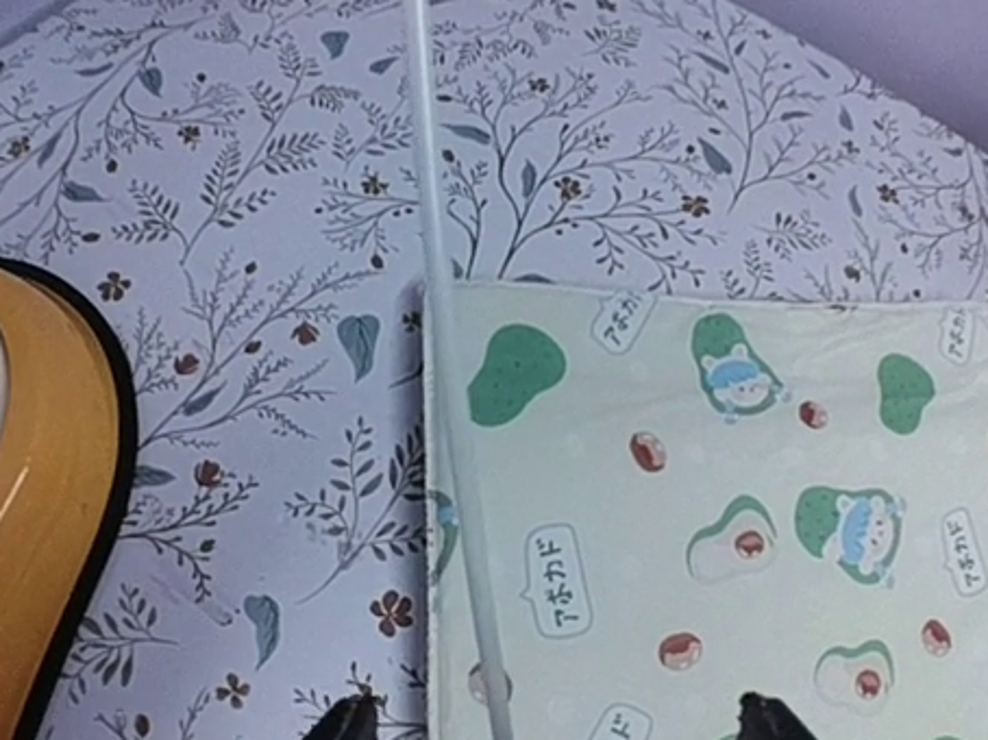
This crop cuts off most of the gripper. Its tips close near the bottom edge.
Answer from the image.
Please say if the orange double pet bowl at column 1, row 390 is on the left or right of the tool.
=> left
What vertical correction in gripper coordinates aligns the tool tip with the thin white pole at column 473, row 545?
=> down by 9.1 centimetres
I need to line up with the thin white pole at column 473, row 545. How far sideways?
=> left by 3.2 centimetres
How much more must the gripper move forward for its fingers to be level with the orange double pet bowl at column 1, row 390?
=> 13.3 centimetres
